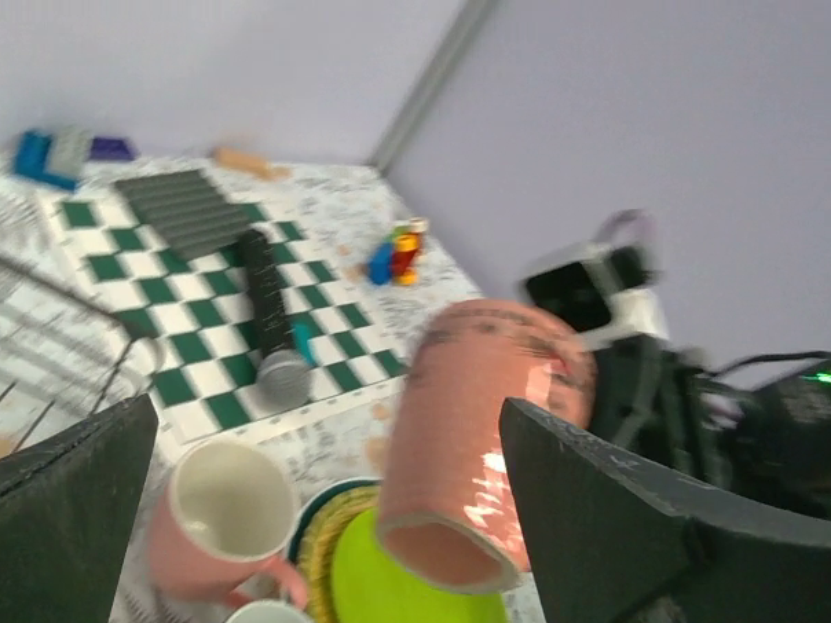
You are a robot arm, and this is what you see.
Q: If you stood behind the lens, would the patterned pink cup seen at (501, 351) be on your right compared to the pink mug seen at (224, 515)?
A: yes
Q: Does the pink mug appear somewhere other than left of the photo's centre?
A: no
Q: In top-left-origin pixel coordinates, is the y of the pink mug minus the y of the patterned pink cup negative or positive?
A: positive
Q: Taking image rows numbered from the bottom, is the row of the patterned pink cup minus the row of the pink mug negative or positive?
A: positive
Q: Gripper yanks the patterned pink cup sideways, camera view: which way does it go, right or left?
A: left
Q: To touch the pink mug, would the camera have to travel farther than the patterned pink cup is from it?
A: yes
